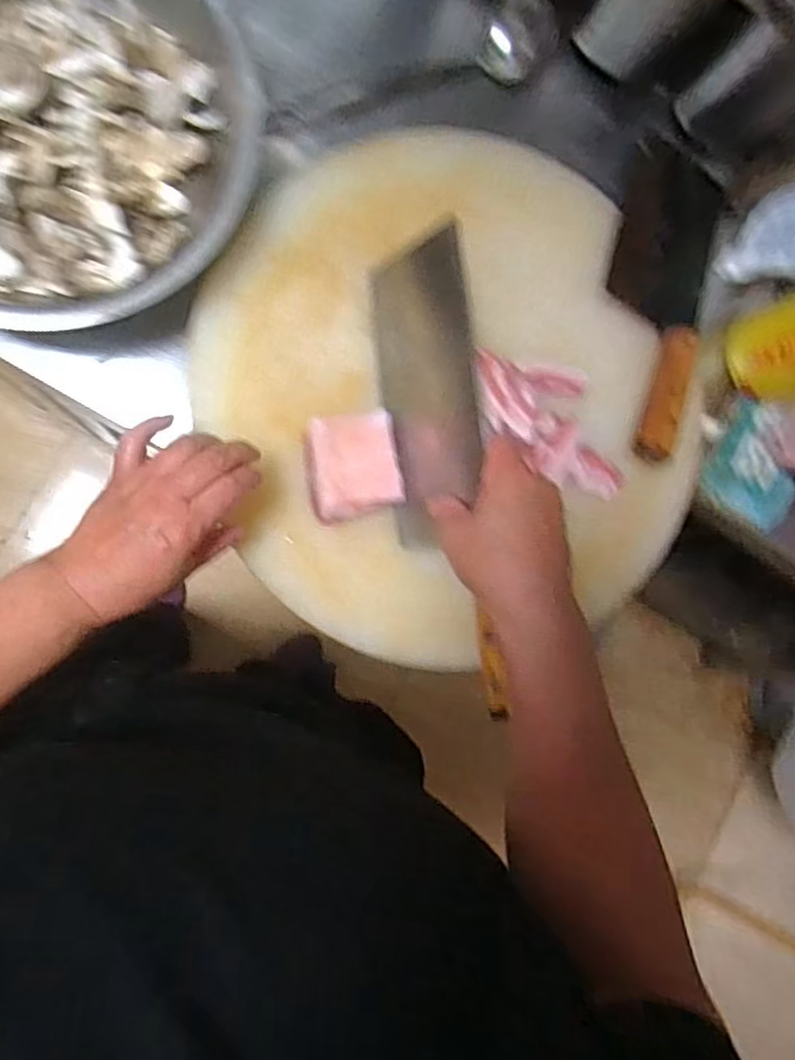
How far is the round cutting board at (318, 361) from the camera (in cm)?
50.1
